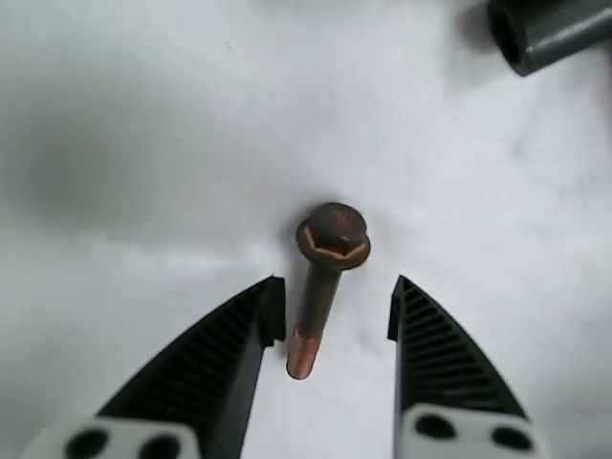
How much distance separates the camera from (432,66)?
0.12m

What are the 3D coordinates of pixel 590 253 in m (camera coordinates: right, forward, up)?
(0.101, 0.154, -0.009)

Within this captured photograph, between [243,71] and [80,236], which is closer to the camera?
[243,71]

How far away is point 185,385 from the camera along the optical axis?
0.296 ft

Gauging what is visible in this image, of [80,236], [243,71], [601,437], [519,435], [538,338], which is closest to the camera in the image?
[519,435]

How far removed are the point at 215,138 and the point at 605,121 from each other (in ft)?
0.38

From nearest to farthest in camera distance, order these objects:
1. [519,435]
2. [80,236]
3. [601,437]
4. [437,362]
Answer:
[519,435], [437,362], [80,236], [601,437]

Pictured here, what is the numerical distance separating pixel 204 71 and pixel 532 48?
0.08 meters

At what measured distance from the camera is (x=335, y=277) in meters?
0.14

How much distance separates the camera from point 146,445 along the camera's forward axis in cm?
7.2

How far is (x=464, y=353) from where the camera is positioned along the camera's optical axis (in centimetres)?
9.8

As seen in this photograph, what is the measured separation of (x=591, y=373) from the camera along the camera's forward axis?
189 mm

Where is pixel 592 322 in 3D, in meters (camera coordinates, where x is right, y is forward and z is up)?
(0.114, 0.173, -0.037)

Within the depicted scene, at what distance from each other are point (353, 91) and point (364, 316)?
8.8cm

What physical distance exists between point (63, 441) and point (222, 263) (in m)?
0.09

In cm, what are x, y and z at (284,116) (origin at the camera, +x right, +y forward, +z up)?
(-0.6, 12.4, 3.3)

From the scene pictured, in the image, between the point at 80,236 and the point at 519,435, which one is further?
the point at 80,236

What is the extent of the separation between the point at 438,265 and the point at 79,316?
137mm

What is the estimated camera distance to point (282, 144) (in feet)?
0.42

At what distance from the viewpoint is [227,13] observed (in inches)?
4.32

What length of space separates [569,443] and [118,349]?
22.5 cm

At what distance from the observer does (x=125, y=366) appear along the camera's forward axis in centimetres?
18.3

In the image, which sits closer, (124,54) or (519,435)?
(519,435)
